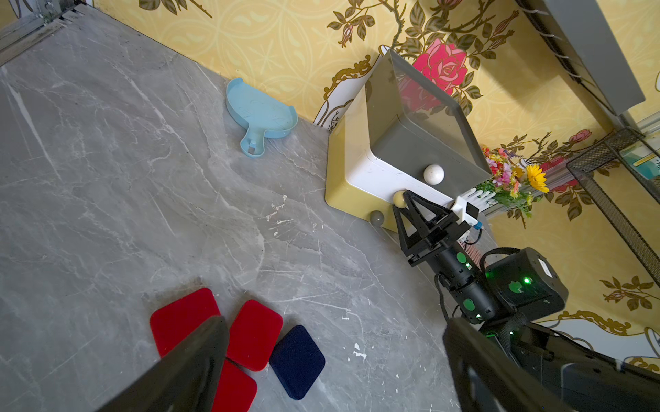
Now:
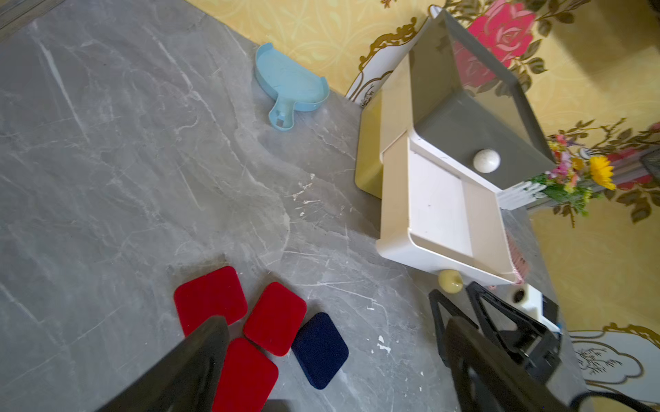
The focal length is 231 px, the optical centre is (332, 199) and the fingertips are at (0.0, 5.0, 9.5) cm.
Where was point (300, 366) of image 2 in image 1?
[279, 379]
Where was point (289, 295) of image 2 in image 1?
[266, 311]
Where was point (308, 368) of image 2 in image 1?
[286, 381]
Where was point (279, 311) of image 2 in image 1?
[257, 327]
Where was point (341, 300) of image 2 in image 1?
[317, 313]
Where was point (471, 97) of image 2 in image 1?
[414, 122]
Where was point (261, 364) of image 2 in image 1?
[240, 381]
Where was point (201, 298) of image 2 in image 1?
[177, 321]
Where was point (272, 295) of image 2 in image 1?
[248, 312]
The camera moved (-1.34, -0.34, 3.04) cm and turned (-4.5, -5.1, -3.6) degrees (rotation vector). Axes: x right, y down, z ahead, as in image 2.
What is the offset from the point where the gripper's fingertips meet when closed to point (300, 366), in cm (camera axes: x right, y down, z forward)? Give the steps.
Same point in image 1: (279, 379)
Lens distortion: small
Without the rotation = (279, 379) rotated by (4.5, 5.1, 3.6) degrees = (293, 346)
Shift in y = 346 - 366 = -20 px
Pixels from centre = 346 - 199 = 147 px
Depth = (focal length × move down - pixels from centre × move ahead) / shift = (231 × (-0.34) - 147 × 3.04) / (-20) = (-78.54 - 446.88) / (-20) = -525.42 / (-20) = 26.3 cm
Right of the camera ≈ -3.6 cm
Down from the camera ≈ 17.8 cm
From the fingertips = (right, down, depth) - fingertips = (-3.6, 17.8, 26.3) - (0.0, 5.0, 9.5) = (-3.6, 12.8, 16.8) cm
If I closed now, would that point be between the fingertips? no
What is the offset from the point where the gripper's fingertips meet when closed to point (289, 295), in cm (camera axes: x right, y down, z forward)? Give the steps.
Same point in image 1: (266, 311)
Lens distortion: small, but non-square pixels can throw off triangulation
Depth by eye ≈ 26.9 cm
Right of the camera ≈ -5.0 cm
Down from the camera ≈ 10.5 cm
From the fingertips = (right, down, depth) - fingertips = (-5.0, 10.5, 26.9) - (0.0, 5.0, 9.5) = (-5.0, 5.5, 17.4) cm
If I closed now, would that point be between the fingertips? no
